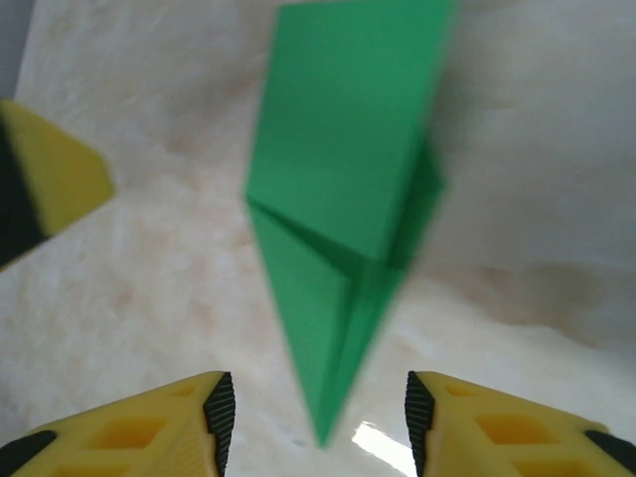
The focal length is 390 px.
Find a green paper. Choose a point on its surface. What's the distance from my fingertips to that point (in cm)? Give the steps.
Where the fingertips would meet: pixel (320, 390), depth ≈ 9.3 cm
Green paper: pixel (345, 181), depth ≈ 15.9 cm
Ahead = object depth − fingertip depth = 15.9 − 9.3 = 6.6 cm
Right of the fingertips ≈ 1.0 cm
Down from the fingertips ≈ -6.0 cm
Straight-line distance = √(ahead² + right² + down²) = √(6.6² + 1.0² + (-6.0)²) = 9.0 cm
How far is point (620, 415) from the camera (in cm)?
12.8
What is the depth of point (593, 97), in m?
0.14
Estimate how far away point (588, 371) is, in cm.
13.4
